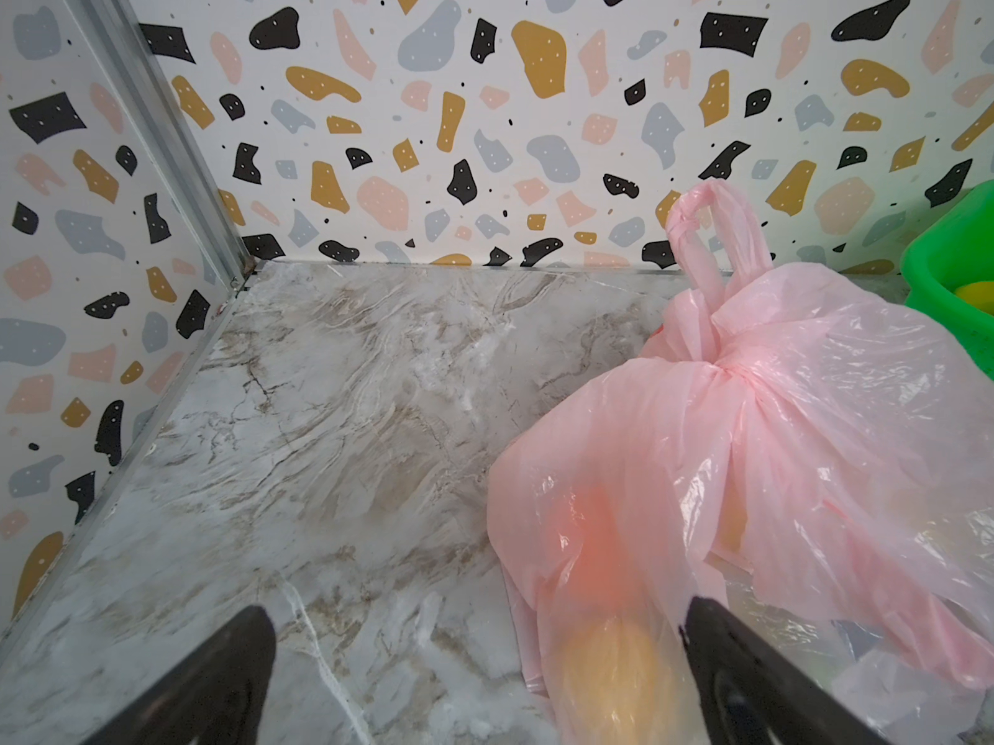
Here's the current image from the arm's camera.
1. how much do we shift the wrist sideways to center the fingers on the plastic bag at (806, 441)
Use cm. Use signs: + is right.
12.5
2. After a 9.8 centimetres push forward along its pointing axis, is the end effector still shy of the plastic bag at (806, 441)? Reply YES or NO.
NO
